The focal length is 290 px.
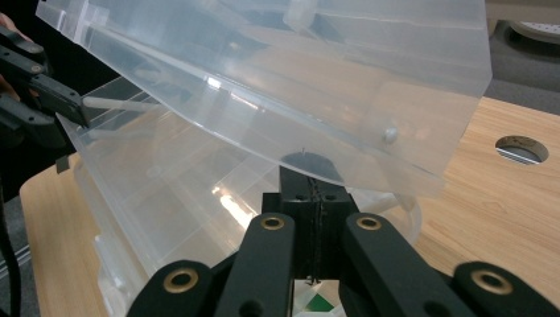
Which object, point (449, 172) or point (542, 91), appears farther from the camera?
point (542, 91)

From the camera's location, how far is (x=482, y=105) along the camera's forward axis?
0.405 m

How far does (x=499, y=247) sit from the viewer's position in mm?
266

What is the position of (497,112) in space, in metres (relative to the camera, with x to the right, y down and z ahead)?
(0.297, -0.062, 0.389)

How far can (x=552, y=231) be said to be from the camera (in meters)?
0.267

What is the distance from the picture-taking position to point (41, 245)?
15.01 inches

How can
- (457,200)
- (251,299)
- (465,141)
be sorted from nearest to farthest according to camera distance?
(251,299) < (457,200) < (465,141)

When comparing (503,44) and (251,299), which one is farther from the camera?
(503,44)

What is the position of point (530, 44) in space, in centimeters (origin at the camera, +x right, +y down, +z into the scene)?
(133.4, -60.7, 151.8)

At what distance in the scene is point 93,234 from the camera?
377mm

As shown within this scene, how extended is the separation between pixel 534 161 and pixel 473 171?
66 millimetres

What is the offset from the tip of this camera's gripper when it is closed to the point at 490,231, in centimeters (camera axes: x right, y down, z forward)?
(19.7, 6.5, 16.6)

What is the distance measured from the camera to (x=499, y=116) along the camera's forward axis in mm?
383

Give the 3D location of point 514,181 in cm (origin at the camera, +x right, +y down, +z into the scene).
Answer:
(25.7, 2.6, 31.1)

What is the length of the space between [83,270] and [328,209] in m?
0.377

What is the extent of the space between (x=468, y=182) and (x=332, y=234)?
1.025 feet

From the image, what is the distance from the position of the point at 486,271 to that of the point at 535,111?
0.444m

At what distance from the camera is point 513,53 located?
1.493 m

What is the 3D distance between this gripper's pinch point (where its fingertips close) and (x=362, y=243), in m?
0.051

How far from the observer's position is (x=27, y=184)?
0.488 m

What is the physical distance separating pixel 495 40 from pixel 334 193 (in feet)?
6.779

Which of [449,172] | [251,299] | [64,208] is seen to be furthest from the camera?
[64,208]

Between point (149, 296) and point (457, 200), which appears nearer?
point (149, 296)

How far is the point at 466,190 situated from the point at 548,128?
15.1cm

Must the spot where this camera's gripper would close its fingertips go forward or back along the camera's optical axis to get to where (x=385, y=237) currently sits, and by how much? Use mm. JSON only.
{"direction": "back", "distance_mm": 45}

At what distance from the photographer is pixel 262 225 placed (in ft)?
0.235

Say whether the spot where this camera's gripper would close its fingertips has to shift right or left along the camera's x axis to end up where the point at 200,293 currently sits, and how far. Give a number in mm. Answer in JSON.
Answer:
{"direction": "left", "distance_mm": 24}
